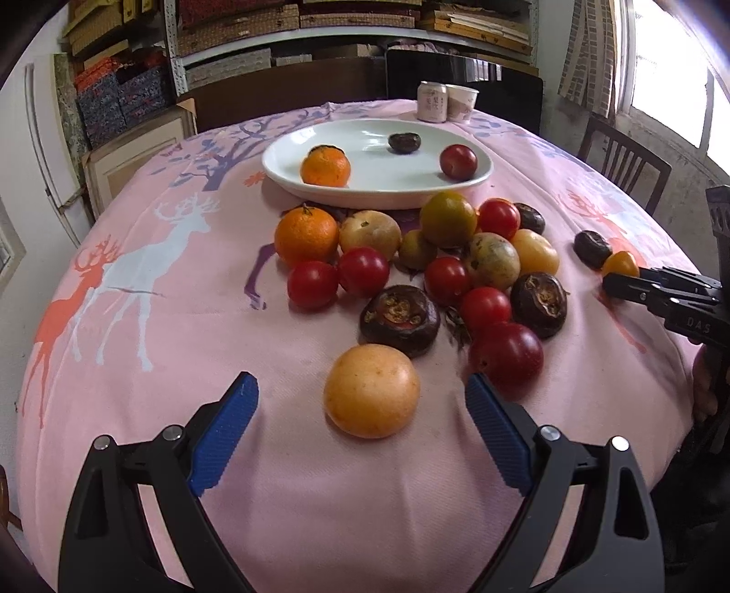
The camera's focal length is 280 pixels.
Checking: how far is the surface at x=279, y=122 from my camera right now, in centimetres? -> It's 50.7 cm away.
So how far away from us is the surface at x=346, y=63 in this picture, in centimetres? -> Estimated at 91.8 cm.
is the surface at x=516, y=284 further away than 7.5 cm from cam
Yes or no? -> yes
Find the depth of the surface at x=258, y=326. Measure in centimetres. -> Approximately 16.3 cm.
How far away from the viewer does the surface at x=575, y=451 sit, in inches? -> Close to 2.1 in.
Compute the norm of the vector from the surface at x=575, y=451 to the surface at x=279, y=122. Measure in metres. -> About 0.671 m apart.
